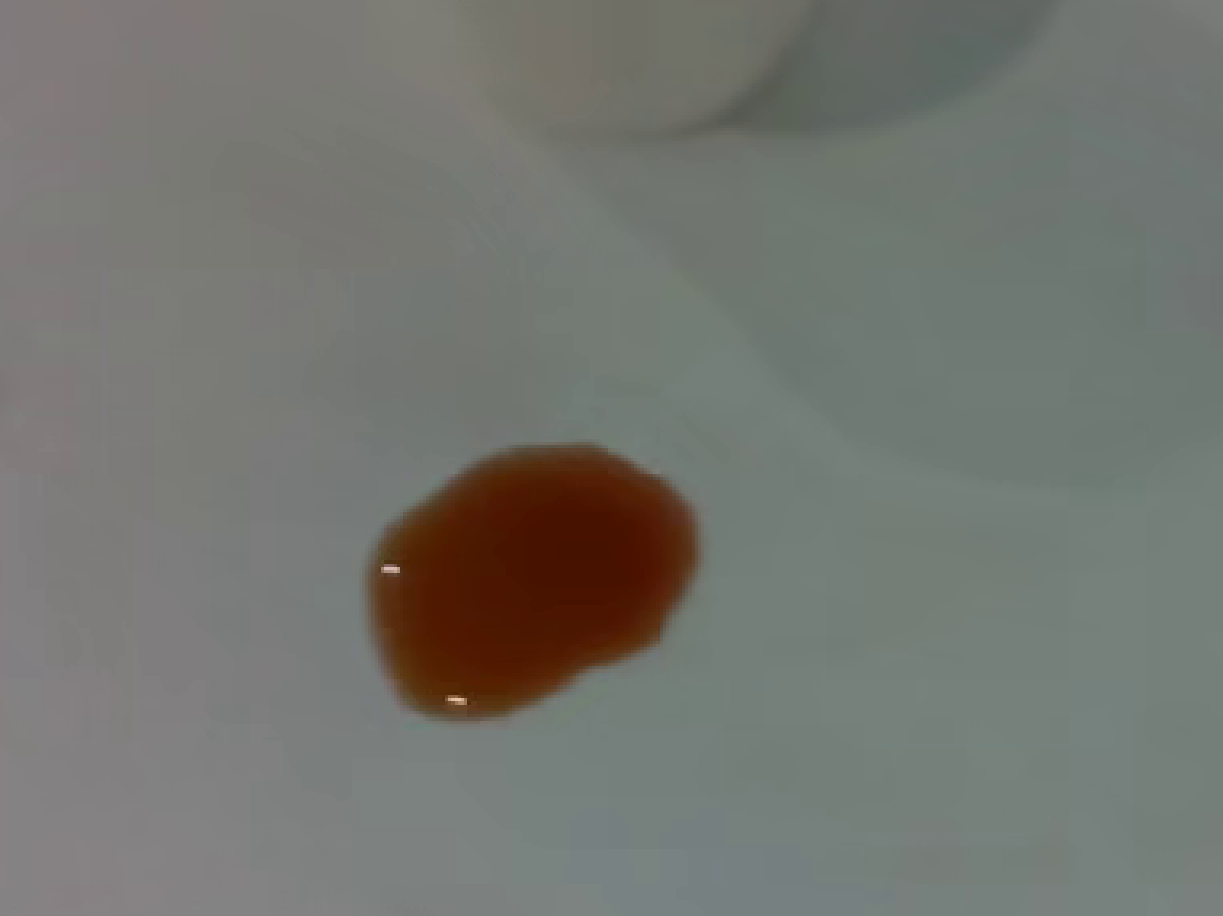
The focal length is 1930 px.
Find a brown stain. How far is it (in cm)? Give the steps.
Pixel: (539, 571)
Opposite edges: (379, 644), (679, 499)
Apparent size = √((679 - 379)² + (644 - 499)²) = 333 px
True size ≈ 4.0 cm
Depth = focal length · true size / apparent size = 1930 · 4.0 / 333 = 23.2 cm
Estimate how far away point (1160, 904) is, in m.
0.223
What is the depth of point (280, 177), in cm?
25.2
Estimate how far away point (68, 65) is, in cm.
25.7
